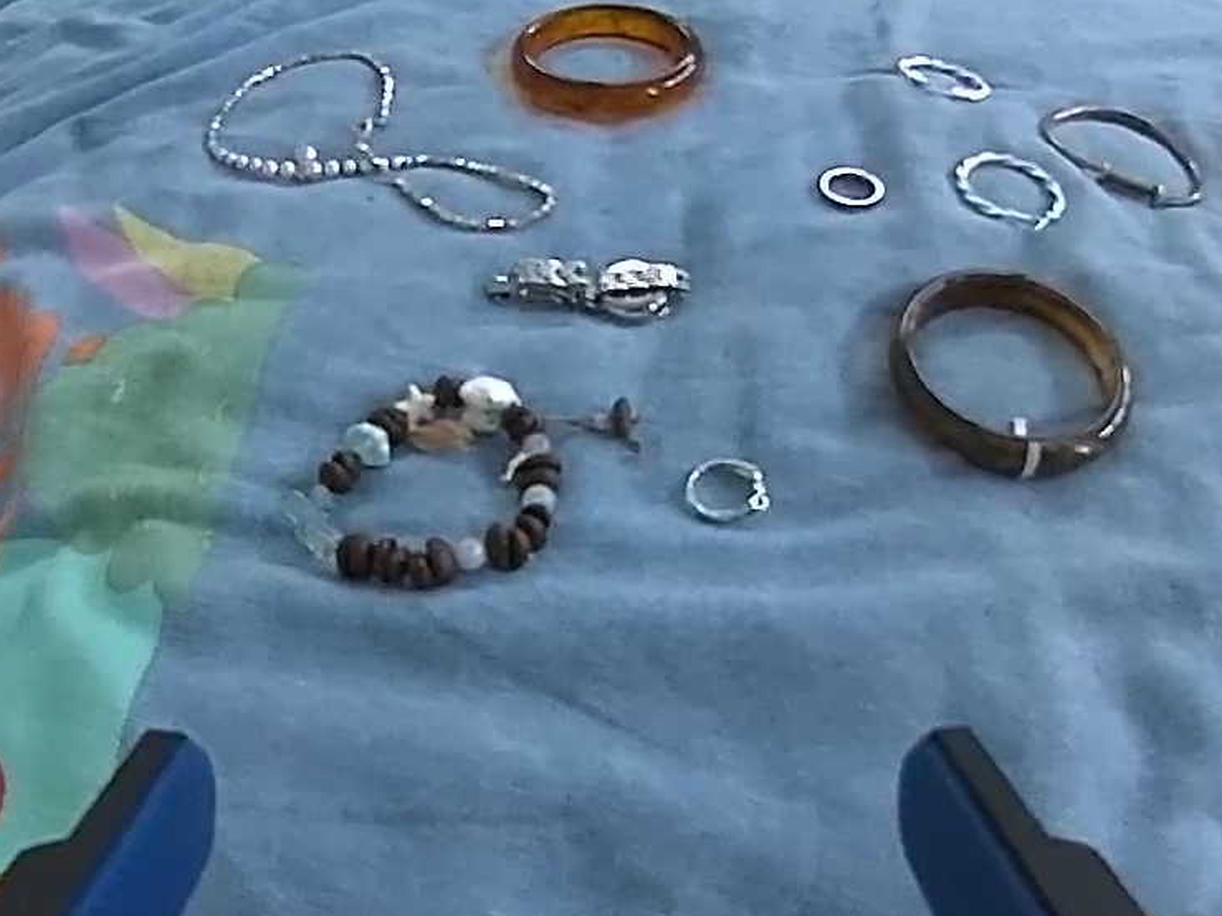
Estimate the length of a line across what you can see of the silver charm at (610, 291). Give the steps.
Real span ≈ 6.0 cm
Edge pixels: (488, 291), (688, 291)
Span in pixels = 688 - 488 = 200 px
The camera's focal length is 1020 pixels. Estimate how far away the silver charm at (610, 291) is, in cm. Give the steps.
Depth = focal length * real span / span in pixels = 1020 * 6.0 / 200 = 30.6 cm
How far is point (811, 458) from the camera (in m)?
0.259
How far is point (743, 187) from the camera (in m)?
0.328
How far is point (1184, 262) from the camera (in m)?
0.300
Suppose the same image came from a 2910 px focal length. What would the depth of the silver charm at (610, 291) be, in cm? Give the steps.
Depth = focal length * real span / span in pixels = 2910 * 6.0 / 200 = 87.3 cm
